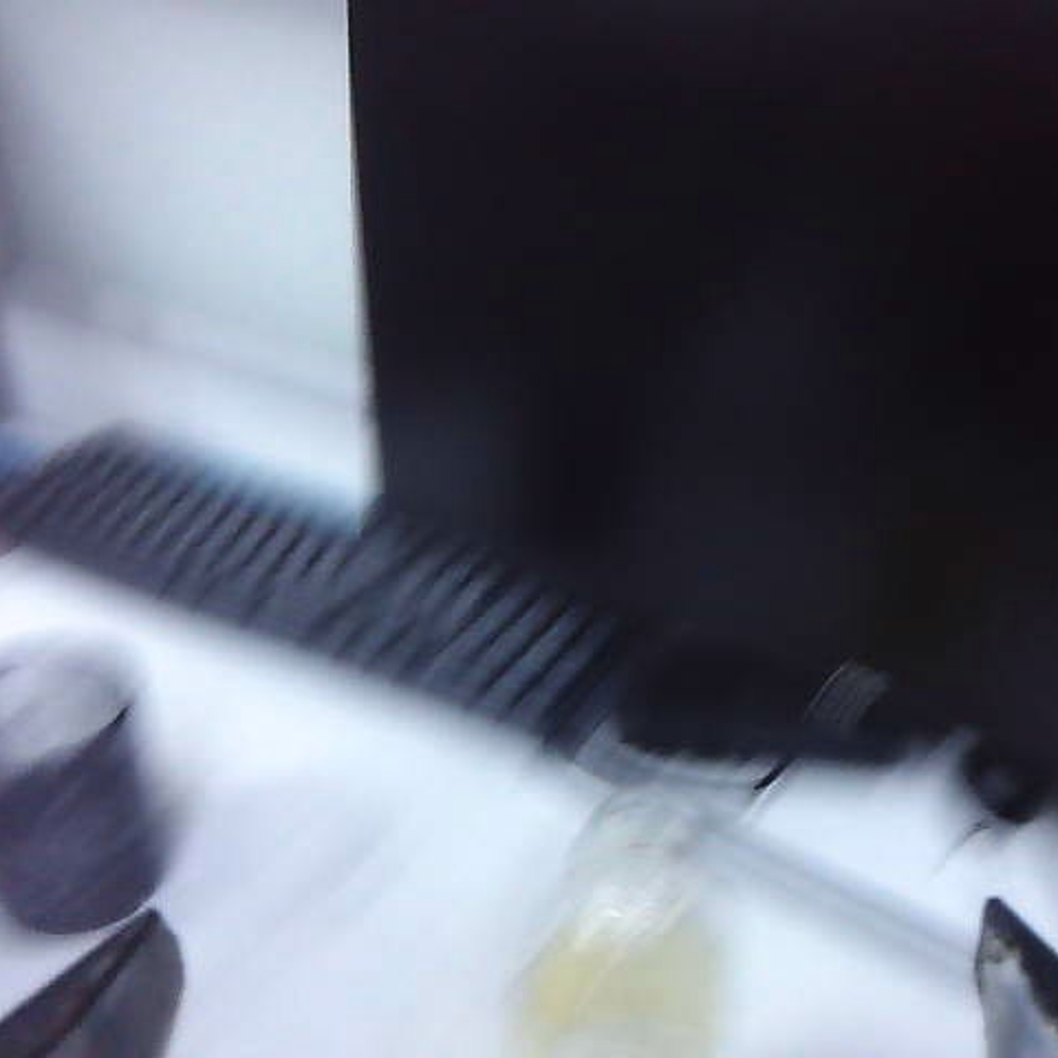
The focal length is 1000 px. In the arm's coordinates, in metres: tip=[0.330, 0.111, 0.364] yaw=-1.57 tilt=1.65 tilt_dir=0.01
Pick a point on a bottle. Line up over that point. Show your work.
Bottle: at (631, 913)
Going straight down, the gripper lands: below the picture
Gap right in the picture ≈ 0.016 m
Gap up in the picture ≈ 0.249 m
Picture right, in the arm's axes = (cos(yaw), sin(yaw)) = (cos(-1.57), sin(-1.57)) = (0.001, -1.000)
Picture up, in the arm's axes = (-sin(yaw), cos(yaw)) = (1.000, 0.001)
Move = gap right · picture right + gap up · picture up = 0.016 · (0.001, -1.000) + 0.249 · (1.000, 0.001) = (0.249, -0.016) m
Target = tip + move = (0.330, 0.111) + (0.249, -0.016) = (0.579, 0.095) m
Distance to move = √(0.249² + (-0.016)²) = 0.250 m
Lined up already (within 0.02 m)? 0.250 ≥ 0.02, so no
